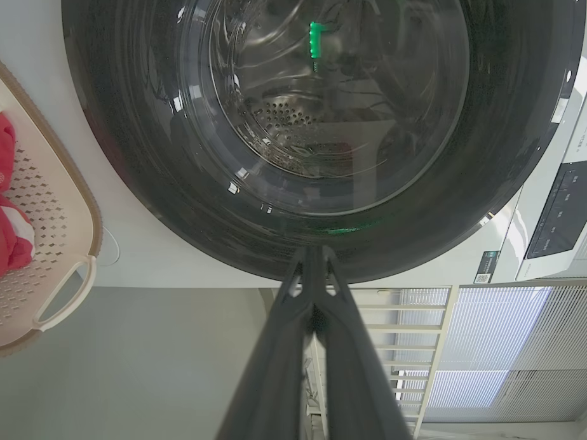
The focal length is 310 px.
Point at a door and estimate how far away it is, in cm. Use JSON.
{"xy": [115, 141], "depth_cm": 33.3}
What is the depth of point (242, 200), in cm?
38.9
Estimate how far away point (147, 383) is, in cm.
71.8
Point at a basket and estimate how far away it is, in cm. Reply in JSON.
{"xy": [66, 192], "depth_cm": 40.4}
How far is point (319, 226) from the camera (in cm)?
39.8
